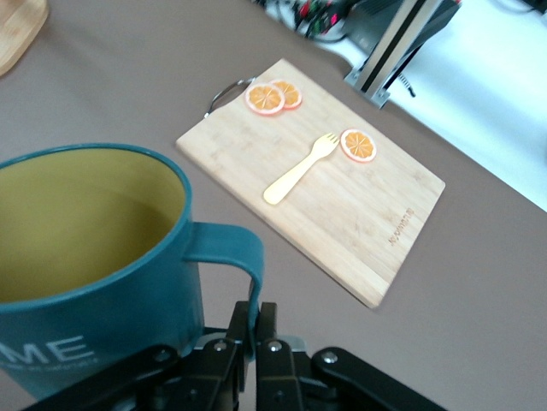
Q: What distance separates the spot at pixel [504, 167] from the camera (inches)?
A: 23.0 inches or so.
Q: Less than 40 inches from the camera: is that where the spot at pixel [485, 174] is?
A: yes
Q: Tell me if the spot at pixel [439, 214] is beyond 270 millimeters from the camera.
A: yes
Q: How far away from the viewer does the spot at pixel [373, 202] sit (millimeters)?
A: About 463 millimeters.
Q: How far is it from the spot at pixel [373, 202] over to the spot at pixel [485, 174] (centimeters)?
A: About 24.8 centimeters.
